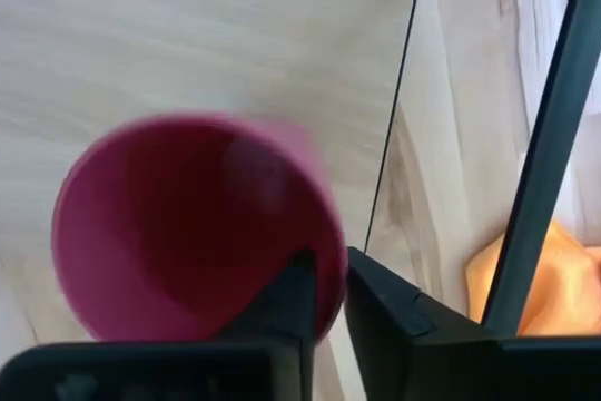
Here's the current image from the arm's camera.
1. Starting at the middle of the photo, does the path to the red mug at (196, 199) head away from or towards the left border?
towards
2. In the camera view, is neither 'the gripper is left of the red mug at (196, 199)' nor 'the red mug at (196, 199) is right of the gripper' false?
no
